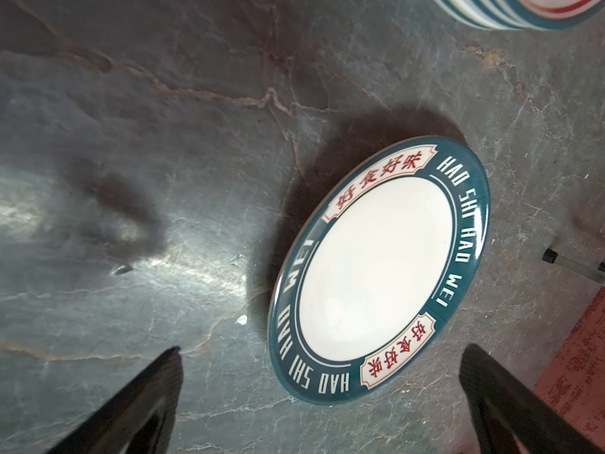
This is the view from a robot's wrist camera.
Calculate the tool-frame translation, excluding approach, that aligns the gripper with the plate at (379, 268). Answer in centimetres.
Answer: Move the gripper 3.8 cm to the right and 3.3 cm down.
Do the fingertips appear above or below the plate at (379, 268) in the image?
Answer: In the image, the fingertips are below the plate at (379, 268).
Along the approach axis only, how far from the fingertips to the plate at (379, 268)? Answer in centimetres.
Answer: 8.4 cm or so.
